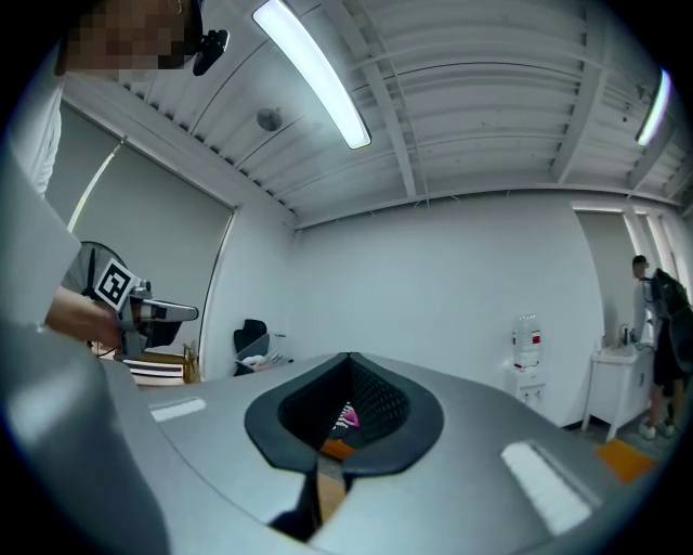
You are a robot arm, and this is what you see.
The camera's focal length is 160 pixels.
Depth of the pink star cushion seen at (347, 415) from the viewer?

113 centimeters

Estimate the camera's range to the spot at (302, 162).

161 centimeters

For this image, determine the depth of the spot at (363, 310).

184 centimeters

